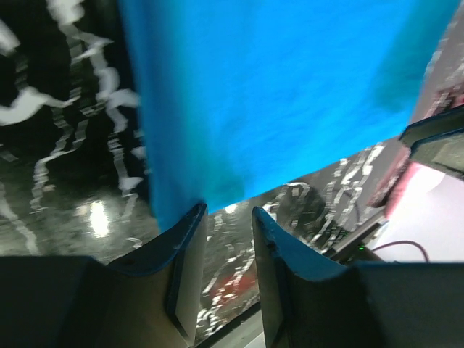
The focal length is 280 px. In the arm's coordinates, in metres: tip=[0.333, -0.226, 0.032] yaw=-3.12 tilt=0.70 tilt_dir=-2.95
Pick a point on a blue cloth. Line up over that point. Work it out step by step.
Blue cloth: pixel (262, 90)
Spot straight below the gripper: (218, 203)
Error right in the picture: about 0.025 m
Error up in the picture: about 0.058 m
Picture right, in the arm's axes = (cos(yaw), sin(yaw)) = (cos(-3.12), sin(-3.12)) = (-1.000, -0.022)
Picture up, in the arm's axes = (-sin(yaw), cos(yaw)) = (0.022, -1.000)
Move = error right * picture right + error up * picture up = 0.025 * (-1.000, -0.022) + 0.058 * (0.022, -1.000) = (-0.024, -0.059) m
Goal = tip + move = (0.333, -0.226) + (-0.024, -0.059) = (0.309, -0.285) m
Distance to move = sqrt((-0.024)^2 + (-0.059)^2) = 0.064 m
Lined up already (within 0.02 m)? 0.064 >= 0.02, so no
